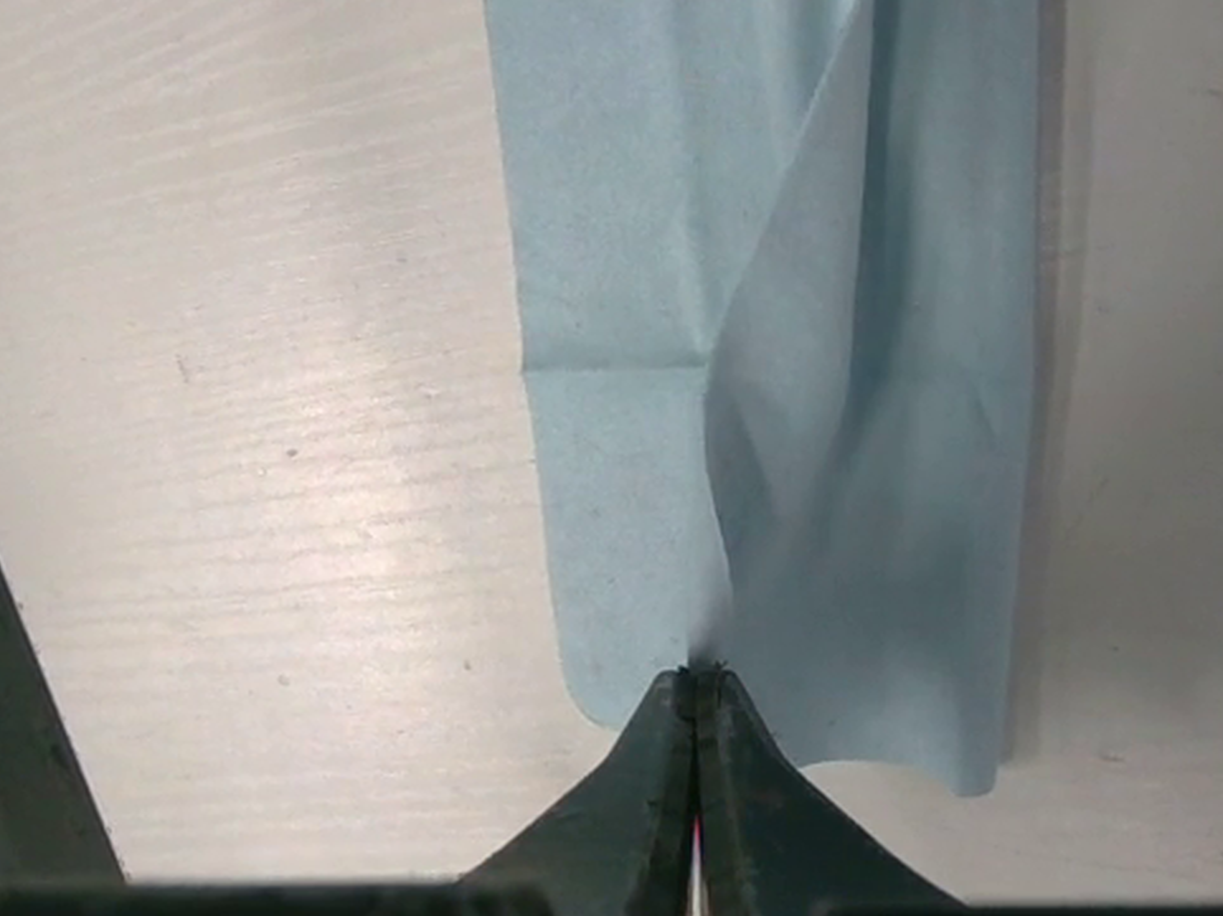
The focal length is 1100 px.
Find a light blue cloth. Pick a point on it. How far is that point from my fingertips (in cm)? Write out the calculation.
Where the fingertips would meet: at (698, 697), depth ≈ 14.9 cm
Light blue cloth: at (770, 105), depth ≈ 14.5 cm
Ahead = object depth − fingertip depth = 14.5 − 14.9 = -0.4 cm
Right of the fingertips ≈ 0.9 cm
Down from the fingertips ≈ -7.9 cm
Distance = √(ahead² + right² + down²) = √((-0.4)² + 0.9² + (-7.9)²) = 8.0 cm
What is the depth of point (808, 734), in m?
0.171
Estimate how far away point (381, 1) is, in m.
0.158
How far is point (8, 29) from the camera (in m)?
0.180
